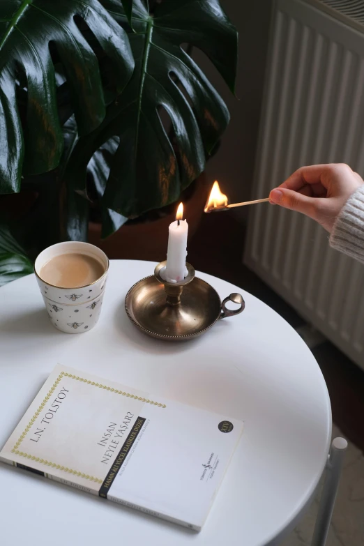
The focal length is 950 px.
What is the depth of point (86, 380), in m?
1.024
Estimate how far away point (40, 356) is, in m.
1.058
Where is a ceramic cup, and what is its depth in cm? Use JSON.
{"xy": [76, 298], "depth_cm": 104.8}
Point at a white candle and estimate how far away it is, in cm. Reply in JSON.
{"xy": [176, 249], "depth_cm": 104.7}
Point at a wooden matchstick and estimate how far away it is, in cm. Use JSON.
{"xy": [236, 205], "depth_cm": 108.0}
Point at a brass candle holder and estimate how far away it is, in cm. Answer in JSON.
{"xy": [176, 306], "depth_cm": 111.2}
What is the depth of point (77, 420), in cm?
98.2
